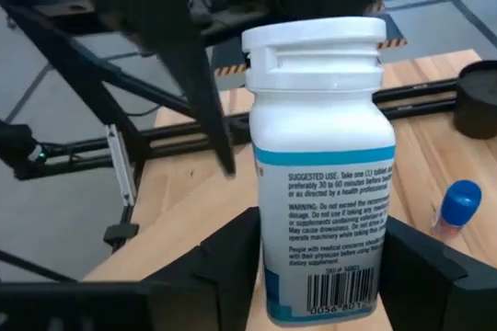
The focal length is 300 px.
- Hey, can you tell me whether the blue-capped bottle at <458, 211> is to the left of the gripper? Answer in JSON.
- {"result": false}
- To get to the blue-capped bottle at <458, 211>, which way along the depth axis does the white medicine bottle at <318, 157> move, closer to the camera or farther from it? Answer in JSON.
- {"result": "farther"}
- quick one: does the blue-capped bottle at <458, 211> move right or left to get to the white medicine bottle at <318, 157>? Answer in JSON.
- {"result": "left"}
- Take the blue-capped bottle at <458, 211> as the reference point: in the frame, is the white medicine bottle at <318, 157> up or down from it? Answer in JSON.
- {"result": "up"}
